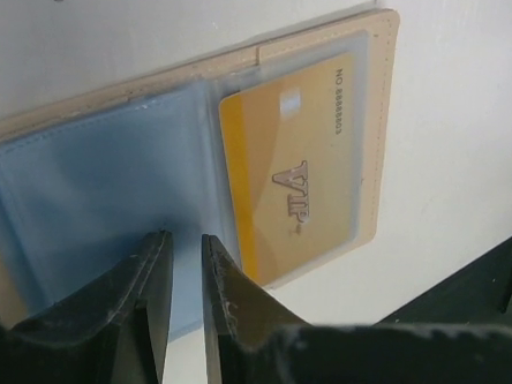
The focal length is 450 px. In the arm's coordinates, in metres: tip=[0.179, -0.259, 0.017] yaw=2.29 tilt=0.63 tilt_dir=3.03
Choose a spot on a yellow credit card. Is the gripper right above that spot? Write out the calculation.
Yellow credit card: at (288, 127)
Going straight down, the gripper lands at: (177, 232)
Offset right in the picture ≈ 0.044 m
Offset up in the picture ≈ 0.031 m
Picture right, in the arm's axes = (cos(yaw), sin(yaw)) = (cos(2.29), sin(2.29)) = (-0.659, 0.752)
Picture up, in the arm's axes = (-sin(yaw), cos(yaw)) = (-0.752, -0.659)
Move = offset right · picture right + offset up · picture up = 0.044 · (-0.659, 0.752) + 0.031 · (-0.752, -0.659) = (-0.052, 0.013) m
Target = tip + move = (0.179, -0.259) + (-0.052, 0.013) = (0.127, -0.246) m
Distance to move = √((-0.052)² + 0.013²) = 0.054 m
Lined up (within 0.02 m)? 0.054 ≥ 0.02, so no
